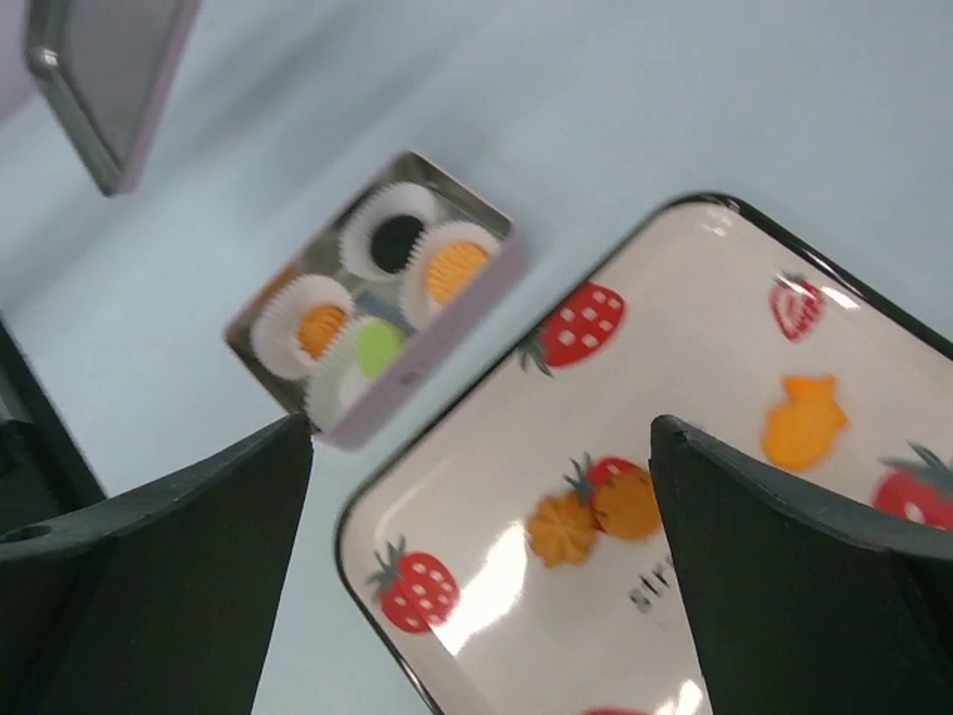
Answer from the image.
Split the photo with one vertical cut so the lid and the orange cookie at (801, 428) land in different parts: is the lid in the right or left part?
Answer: left
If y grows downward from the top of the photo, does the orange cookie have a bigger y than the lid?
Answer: yes
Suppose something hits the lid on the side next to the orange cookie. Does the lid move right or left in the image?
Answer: left
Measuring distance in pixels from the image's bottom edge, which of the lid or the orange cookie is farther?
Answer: the lid
